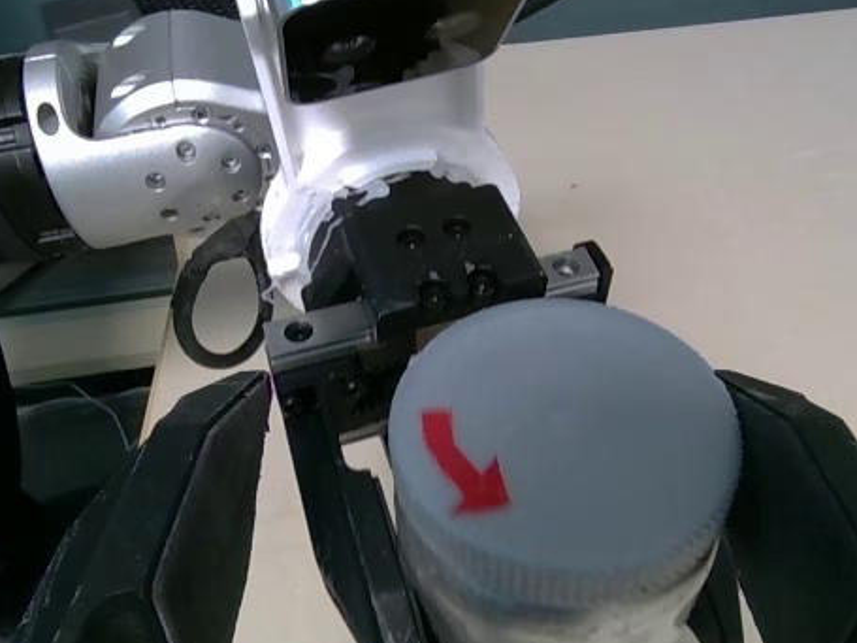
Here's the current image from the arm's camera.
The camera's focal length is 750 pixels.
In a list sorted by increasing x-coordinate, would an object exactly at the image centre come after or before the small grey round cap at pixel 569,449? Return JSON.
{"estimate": "before"}
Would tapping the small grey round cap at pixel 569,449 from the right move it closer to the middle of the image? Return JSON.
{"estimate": "yes"}
